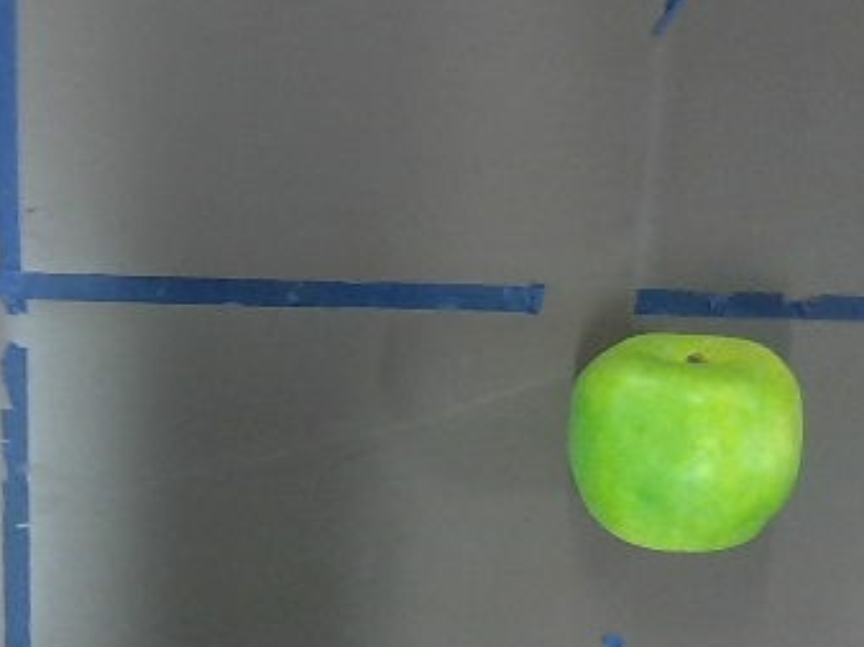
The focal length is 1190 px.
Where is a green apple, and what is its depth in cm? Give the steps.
Position in the image: (686, 420)
Edge pixels: (571, 442), (801, 442)
Span in the image = 801 − 571 = 230 px
Physical span ≈ 7.5 cm
Distance from the camera = focal length × physical span ÷ span in the image = 1190 × 7.5 ÷ 230 = 38.8 cm
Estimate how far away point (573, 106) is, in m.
0.436
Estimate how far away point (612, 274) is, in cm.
45.1
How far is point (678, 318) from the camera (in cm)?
45.7
